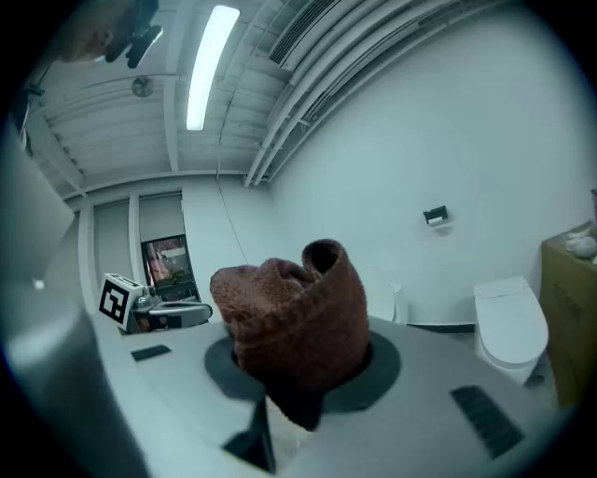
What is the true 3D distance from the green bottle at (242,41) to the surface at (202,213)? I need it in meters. not in the image
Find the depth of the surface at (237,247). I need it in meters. 2.12
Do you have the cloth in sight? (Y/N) Y
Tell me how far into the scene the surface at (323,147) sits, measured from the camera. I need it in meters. 1.56
